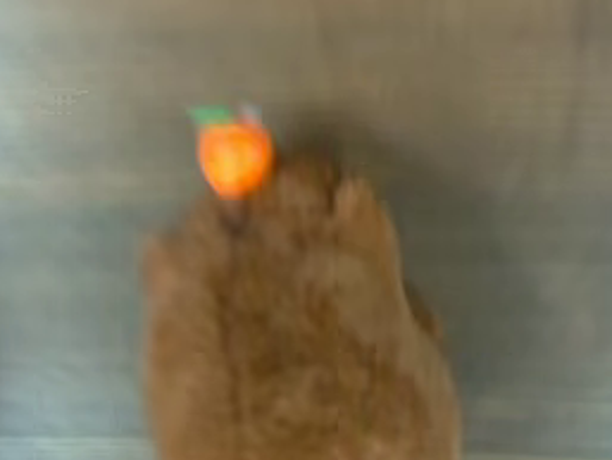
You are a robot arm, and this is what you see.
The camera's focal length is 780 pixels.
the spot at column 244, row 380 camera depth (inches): 7.3
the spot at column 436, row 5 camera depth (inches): 9.5
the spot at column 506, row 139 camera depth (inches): 9.8
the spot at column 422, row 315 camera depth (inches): 10.3
